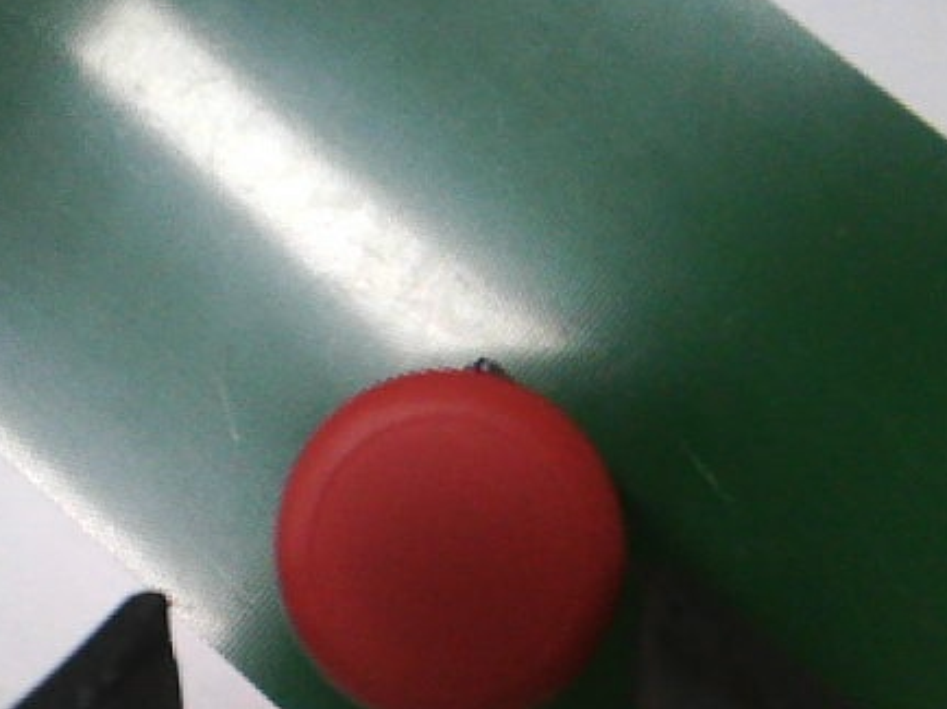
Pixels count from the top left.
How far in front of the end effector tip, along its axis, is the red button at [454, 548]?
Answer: Close to 1.5 cm.
